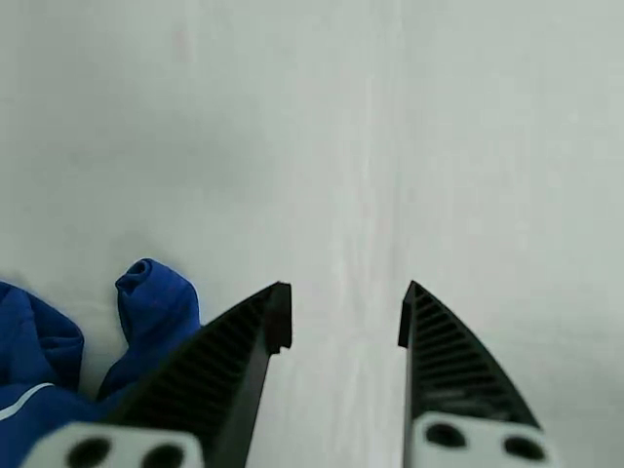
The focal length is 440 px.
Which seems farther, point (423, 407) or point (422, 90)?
point (422, 90)

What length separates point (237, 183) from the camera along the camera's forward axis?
0.769ft

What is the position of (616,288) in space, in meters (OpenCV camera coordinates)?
(0.148, 0.025, 0.214)

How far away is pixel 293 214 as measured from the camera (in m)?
0.232

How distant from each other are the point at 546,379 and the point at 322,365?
113mm

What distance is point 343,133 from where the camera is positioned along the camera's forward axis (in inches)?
8.87

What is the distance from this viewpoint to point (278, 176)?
231mm

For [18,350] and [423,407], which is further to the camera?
[18,350]

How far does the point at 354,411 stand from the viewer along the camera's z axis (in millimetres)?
235

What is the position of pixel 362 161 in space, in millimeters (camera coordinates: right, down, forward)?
(26, -38, 225)

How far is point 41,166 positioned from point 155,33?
0.321 feet

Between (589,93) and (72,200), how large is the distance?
0.272 m

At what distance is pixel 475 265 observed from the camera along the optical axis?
22.1 cm

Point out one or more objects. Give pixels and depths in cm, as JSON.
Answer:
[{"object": "crumpled blue shirt", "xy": [156, 312], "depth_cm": 21.7}]

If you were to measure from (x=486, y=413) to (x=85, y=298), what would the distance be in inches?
9.21

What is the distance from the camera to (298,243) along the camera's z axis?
9.15 inches

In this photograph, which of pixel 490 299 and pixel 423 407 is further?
pixel 490 299

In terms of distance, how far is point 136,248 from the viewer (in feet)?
0.802
